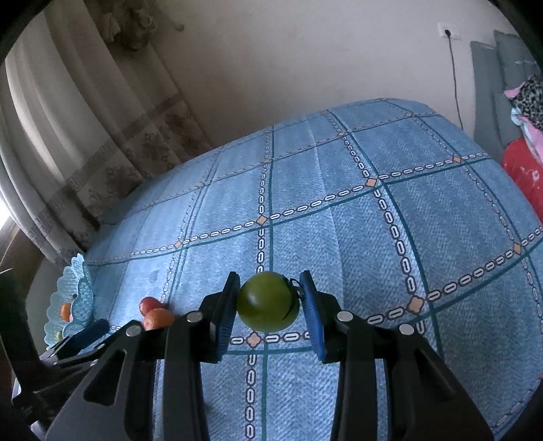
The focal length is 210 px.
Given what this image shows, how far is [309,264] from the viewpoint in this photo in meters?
0.176

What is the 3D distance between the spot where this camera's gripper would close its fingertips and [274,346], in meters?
0.058

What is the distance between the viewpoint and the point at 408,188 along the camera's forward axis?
0.172 metres

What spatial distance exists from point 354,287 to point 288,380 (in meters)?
0.085

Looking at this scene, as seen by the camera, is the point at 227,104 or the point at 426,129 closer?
the point at 426,129

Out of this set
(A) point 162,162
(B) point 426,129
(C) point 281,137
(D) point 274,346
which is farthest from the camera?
(A) point 162,162

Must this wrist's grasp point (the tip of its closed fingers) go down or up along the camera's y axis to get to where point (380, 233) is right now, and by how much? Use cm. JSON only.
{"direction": "up", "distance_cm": 2.9}

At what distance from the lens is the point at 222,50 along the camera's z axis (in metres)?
0.710

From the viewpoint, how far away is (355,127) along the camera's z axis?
0.917 feet

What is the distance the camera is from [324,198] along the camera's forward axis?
8.45 inches

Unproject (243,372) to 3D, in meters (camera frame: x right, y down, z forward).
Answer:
(-0.021, 0.116, 0.133)

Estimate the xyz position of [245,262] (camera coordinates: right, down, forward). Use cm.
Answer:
(-2.4, 3.8, 20.5)

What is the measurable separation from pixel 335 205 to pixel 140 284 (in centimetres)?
27.0

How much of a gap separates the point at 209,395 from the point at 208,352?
11.9 centimetres

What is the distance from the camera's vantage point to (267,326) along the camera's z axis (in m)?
0.101

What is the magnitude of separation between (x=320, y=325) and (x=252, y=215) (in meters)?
0.187

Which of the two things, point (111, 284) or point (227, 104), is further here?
point (227, 104)

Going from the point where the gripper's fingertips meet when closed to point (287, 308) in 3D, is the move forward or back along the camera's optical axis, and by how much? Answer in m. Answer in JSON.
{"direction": "back", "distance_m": 0.029}

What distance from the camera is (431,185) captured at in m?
0.161

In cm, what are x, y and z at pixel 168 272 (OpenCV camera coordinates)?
(-12.9, 6.1, 24.1)

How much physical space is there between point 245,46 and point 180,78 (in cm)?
36.6

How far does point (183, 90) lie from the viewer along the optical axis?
857 mm

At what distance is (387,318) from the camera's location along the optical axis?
0.387 feet

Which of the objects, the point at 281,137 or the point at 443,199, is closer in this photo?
the point at 443,199

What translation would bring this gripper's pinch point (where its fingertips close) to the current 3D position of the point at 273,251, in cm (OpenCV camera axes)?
(0.3, -1.0, 7.1)

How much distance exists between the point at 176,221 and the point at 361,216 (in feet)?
0.858

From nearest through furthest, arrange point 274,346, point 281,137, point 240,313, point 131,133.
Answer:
point 240,313, point 274,346, point 281,137, point 131,133
